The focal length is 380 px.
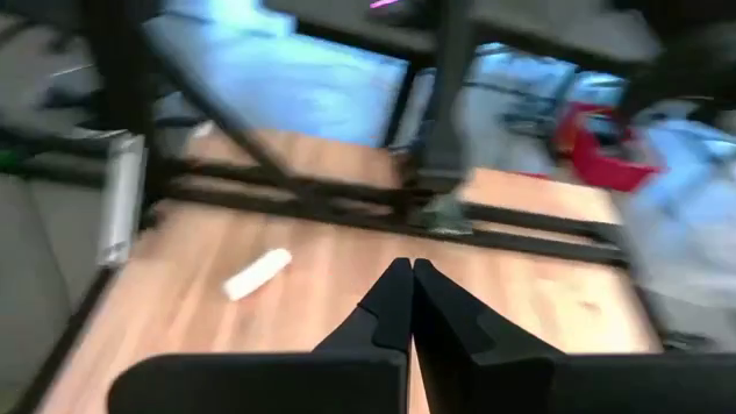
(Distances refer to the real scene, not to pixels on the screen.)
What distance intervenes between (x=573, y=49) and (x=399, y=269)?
0.756 m

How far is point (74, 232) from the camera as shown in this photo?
47.4 cm

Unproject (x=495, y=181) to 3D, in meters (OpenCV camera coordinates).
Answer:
(0.238, -0.046, 0.691)

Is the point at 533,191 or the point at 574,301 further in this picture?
the point at 533,191

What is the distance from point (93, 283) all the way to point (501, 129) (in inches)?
90.72

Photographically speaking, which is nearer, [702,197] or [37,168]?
[37,168]

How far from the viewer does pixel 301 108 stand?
2.049 metres

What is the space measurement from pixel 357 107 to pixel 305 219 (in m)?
1.717

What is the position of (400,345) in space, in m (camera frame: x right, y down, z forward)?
(0.005, 0.022, 0.060)

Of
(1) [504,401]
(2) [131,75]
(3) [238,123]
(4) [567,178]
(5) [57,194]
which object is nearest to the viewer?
(1) [504,401]

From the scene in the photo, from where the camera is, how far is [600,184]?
2.145m

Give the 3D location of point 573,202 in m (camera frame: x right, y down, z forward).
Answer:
(0.387, -0.008, 0.694)

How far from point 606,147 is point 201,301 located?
7.598 feet

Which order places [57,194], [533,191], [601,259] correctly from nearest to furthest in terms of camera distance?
[57,194], [601,259], [533,191]

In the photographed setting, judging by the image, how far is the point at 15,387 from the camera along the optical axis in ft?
1.164

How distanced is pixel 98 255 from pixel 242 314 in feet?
0.628

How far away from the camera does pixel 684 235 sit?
6.734ft

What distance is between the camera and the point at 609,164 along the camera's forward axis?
2034mm

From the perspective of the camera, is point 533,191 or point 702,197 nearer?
point 533,191

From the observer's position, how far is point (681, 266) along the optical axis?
187.5cm

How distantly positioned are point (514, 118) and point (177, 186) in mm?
2342

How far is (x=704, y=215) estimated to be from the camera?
2218mm

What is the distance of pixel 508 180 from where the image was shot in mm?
702
